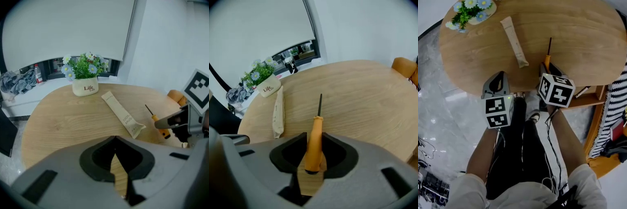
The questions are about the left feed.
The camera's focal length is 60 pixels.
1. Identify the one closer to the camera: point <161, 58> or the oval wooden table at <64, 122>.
oval wooden table at <64, 122>
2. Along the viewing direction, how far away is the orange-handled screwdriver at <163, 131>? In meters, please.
0.117
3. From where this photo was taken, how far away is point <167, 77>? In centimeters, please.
62.8
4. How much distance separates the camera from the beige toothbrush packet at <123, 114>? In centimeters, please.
17.9
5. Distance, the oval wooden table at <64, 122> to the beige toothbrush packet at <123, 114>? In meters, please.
0.177
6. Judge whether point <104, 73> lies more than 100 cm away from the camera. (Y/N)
N
